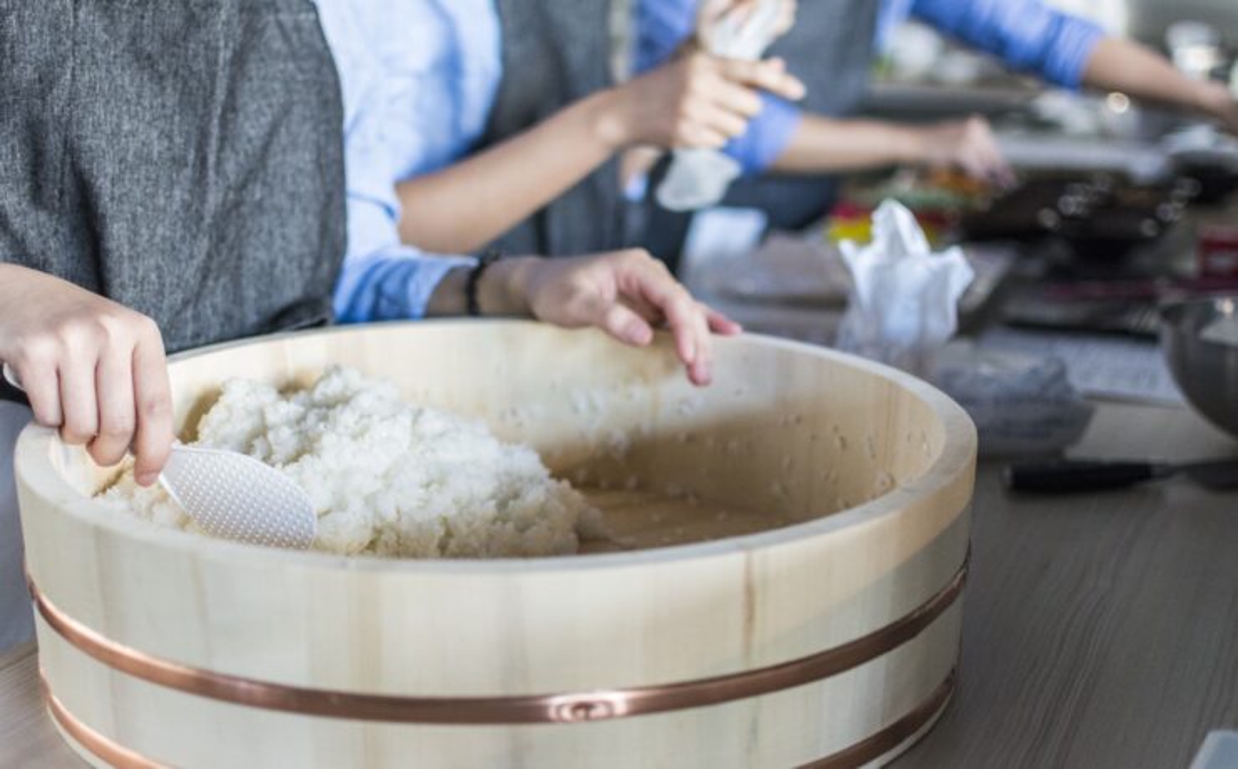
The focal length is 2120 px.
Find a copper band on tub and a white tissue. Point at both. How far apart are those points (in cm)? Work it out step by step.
Copper band on tub: at (499, 704), depth ≈ 118.1 cm
White tissue: at (902, 293), depth ≈ 177.0 cm
Difference across the image ≈ 39.6 cm
Depth difference = 177.0 - 118.1 = 58.9 cm
Distance = √(difference across the image² + depth difference²) = √(39.6² + 58.9²) = 71.0 cm
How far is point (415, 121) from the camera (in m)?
2.041
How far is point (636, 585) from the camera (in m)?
1.169
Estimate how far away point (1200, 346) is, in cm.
168.8
